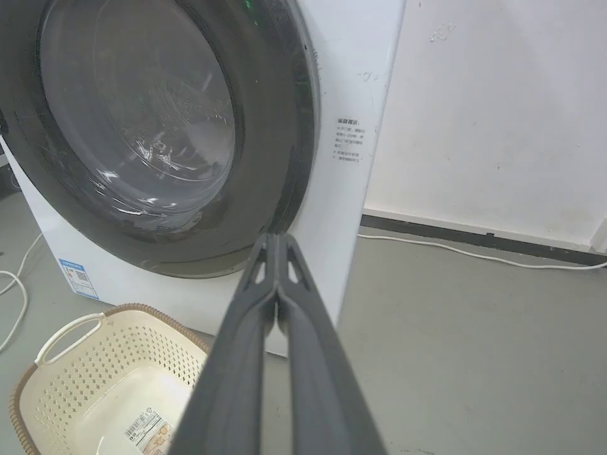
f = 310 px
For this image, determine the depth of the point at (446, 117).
Roughly 821 millimeters.
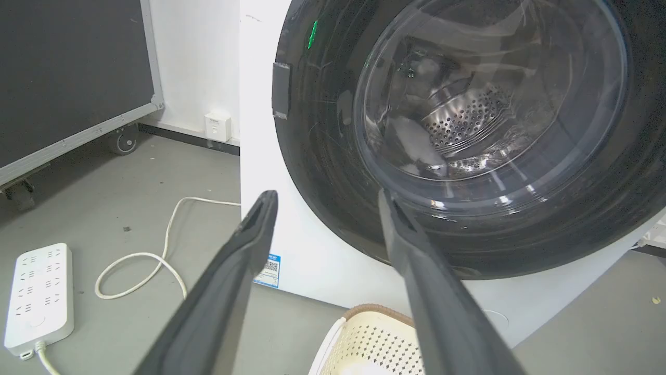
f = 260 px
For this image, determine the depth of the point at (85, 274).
Roughly 552 millimeters.
